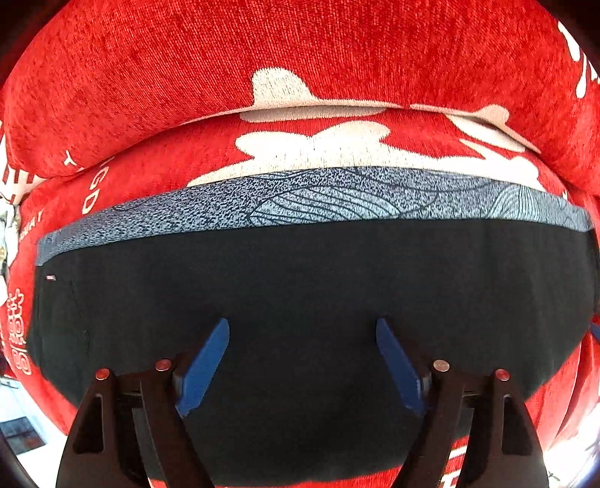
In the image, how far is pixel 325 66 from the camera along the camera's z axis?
4.05 inches

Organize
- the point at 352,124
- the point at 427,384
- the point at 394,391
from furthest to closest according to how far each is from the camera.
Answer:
1. the point at 352,124
2. the point at 394,391
3. the point at 427,384

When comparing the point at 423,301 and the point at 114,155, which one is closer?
the point at 423,301

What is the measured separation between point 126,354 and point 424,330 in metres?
0.200

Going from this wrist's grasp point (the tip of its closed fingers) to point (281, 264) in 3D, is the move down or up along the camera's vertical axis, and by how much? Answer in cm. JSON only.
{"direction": "up", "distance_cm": 3.0}

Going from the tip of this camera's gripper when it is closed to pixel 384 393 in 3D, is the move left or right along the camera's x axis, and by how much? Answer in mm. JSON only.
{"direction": "right", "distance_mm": 47}

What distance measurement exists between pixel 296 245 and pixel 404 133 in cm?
11.6

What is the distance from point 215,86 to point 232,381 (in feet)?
0.588

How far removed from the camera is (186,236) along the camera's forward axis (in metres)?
0.141

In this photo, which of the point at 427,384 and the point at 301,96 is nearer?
the point at 427,384

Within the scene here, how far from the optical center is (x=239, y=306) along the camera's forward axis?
5.05 inches

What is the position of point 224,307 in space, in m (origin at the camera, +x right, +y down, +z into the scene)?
(-0.045, 0.030, 0.129)

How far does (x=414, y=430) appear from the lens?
9.5 centimetres

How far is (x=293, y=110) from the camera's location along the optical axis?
150 millimetres

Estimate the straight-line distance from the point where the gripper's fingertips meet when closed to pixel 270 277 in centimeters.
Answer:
2.8

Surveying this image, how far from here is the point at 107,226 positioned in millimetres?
146

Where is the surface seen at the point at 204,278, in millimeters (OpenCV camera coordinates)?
(-59, 14, 133)

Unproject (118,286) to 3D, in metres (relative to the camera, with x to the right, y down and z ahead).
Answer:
(-0.138, 0.023, 0.135)

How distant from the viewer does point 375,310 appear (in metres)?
0.122

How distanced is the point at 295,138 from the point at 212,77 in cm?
7.2

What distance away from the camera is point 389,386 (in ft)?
0.357

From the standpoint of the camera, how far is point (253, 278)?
0.132 metres

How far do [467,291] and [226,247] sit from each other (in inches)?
6.13

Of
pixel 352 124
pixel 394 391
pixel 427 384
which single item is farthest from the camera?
pixel 352 124

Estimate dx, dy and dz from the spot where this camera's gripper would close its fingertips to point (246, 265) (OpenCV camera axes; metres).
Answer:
(-0.032, -0.029, 0.003)

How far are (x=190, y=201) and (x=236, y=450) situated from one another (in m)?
0.168
